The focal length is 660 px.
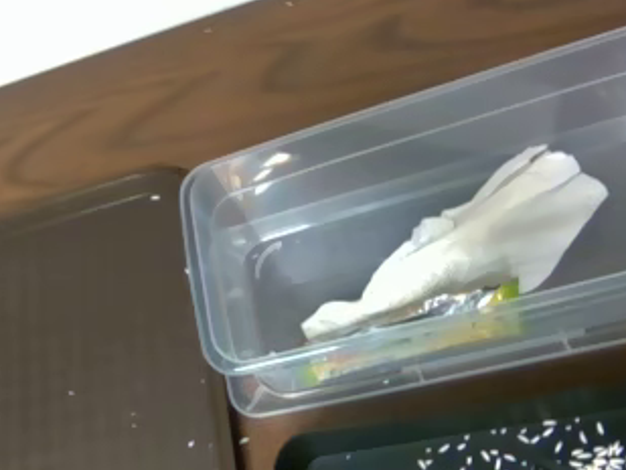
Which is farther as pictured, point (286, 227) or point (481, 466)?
point (286, 227)

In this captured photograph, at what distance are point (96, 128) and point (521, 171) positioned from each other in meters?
0.34

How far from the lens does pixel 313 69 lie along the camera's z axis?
1.764 feet

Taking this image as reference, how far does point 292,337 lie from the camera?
1.439 feet

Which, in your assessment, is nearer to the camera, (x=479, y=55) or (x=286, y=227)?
(x=286, y=227)

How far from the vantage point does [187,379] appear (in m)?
0.44

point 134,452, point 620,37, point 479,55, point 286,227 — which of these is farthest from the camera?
point 479,55

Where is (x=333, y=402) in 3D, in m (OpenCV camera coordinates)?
(0.011, 0.105, 0.416)

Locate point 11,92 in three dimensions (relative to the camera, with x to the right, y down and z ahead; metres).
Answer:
(-0.287, -0.138, 0.595)

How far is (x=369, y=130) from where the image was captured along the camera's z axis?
1.328 feet

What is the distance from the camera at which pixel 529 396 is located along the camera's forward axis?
401 mm

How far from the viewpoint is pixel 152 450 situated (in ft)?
1.39

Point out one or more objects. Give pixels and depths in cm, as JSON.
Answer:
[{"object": "green-yellow wrapper", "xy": [426, 331], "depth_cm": 37.6}, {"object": "napkin", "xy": [460, 250], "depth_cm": 41.2}]

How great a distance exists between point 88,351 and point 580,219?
1.103 feet

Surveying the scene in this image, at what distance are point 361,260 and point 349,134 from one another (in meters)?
0.09

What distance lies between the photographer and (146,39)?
0.59 meters

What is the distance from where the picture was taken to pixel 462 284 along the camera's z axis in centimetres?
40.8

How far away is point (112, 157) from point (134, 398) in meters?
0.21
